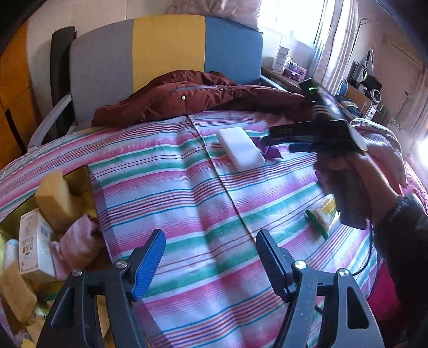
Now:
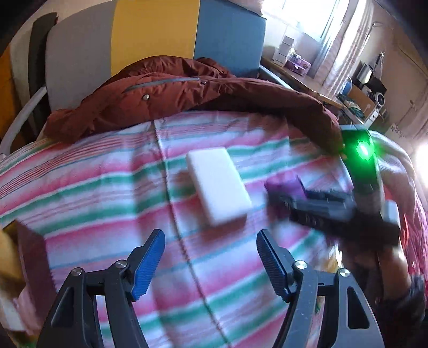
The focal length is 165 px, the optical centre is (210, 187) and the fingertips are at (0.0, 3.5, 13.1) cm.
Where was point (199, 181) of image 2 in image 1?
[228, 145]
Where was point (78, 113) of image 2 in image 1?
[134, 104]
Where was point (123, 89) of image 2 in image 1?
[169, 90]
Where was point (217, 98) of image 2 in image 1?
[231, 100]
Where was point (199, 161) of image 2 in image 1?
[226, 134]
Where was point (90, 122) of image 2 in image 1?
[143, 112]
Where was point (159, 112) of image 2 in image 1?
[192, 108]
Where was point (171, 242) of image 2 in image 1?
[213, 180]
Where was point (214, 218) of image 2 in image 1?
[240, 166]
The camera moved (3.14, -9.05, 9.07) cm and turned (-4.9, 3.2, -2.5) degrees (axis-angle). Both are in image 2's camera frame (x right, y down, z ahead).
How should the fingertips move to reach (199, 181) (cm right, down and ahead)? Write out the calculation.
In image 1: (228, 145)
Lens distortion: small
Without the rotation = (228, 145) rotated by (4.9, -3.2, 2.5) degrees = (221, 131)
Disparity in y = 131 − 181 = -50 px
Pixels from centre = 131 − 187 = -56 px
Depth = (focal length × move down − pixels from centre × move ahead) ÷ disparity = (165 × (-9.05) − (-56) × 9.07) ÷ (-50) = (-1493.25 − (-507.92)) ÷ (-50) = -985.33 ÷ (-50) = 19.7 cm
Right of the camera = (x − centre x) × depth ÷ focal length = (199 − 210) × 19.7 ÷ 165 = -1.3 cm
Down from the camera = (y − centre y) × depth ÷ focal length = (181 − 187) × 19.7 ÷ 165 = -0.7 cm
From the fingertips = (right, down, depth) − fingertips = (-1.3, -0.7, 19.7) − (0.0, 3.5, 13.1) = (-1.3, -4.2, 6.6) cm
Would closing now pinch that exact spot? no
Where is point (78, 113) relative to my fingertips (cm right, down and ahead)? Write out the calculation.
In image 1: (134, 104)
Lens distortion: too large to triangulate
Depth ≈ 16.2 cm
Right of the camera ≈ -19.0 cm
Down from the camera ≈ -10.6 cm
From the fingertips = (right, down, depth) − fingertips = (-19.0, -10.6, 16.2) − (0.0, 3.5, 13.1) = (-19.0, -14.1, 3.1) cm
Would closing now pinch that exact spot? no
